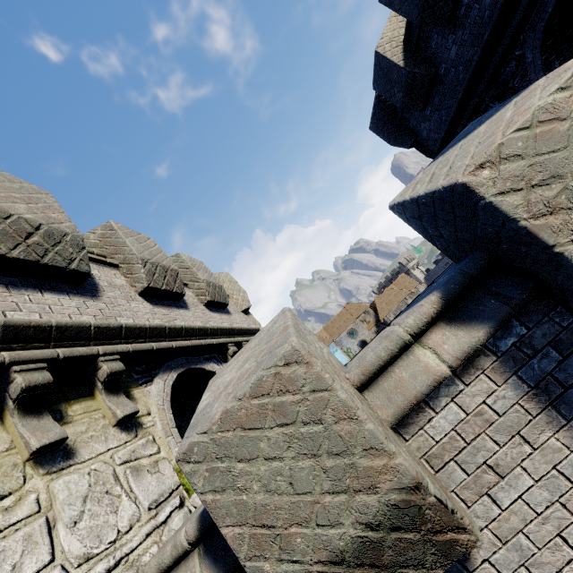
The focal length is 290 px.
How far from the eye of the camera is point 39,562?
2.24 m

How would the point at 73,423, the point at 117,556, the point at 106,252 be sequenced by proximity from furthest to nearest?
the point at 106,252
the point at 73,423
the point at 117,556

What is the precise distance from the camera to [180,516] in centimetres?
340

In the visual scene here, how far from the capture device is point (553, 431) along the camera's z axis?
2119mm

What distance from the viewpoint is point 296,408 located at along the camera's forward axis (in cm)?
207

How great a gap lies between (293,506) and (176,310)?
526 cm

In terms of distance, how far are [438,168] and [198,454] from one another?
329 cm

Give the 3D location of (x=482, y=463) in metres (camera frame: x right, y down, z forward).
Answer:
(1.50, 1.35, 2.19)

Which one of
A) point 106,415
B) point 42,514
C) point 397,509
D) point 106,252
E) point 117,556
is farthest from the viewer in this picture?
point 106,252

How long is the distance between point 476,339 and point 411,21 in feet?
26.0

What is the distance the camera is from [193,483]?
2.16 meters

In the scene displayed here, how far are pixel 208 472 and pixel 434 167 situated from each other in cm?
344

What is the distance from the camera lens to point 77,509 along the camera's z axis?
8.80 ft

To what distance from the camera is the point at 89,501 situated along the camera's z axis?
9.21ft

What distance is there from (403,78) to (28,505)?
430 inches

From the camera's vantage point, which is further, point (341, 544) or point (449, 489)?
point (449, 489)

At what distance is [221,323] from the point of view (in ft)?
26.5

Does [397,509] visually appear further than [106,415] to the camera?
No

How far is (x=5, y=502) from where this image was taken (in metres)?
2.35

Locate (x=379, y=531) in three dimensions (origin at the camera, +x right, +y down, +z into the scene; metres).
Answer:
(0.61, 1.60, 1.87)

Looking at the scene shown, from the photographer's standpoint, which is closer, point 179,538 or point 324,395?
point 324,395

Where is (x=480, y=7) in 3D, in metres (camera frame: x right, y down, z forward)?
(3.94, -5.66, 5.82)

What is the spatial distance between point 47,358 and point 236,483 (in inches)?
103
